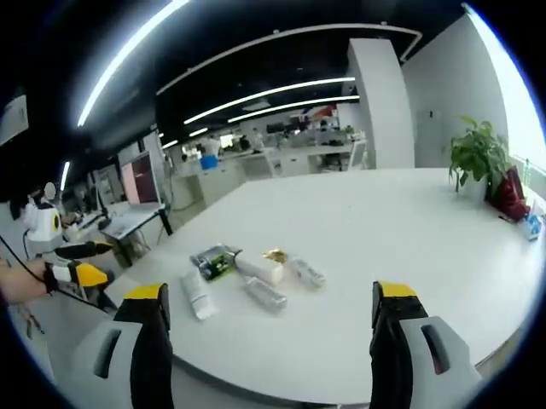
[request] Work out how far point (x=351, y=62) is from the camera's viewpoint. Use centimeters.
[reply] approx. 212.7 cm
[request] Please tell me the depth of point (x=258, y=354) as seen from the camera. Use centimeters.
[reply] approx. 20.8 cm
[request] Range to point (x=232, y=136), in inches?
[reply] approx. 226.3 in
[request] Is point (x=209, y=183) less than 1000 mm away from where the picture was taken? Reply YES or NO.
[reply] NO
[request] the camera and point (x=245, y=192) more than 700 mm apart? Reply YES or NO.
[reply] YES
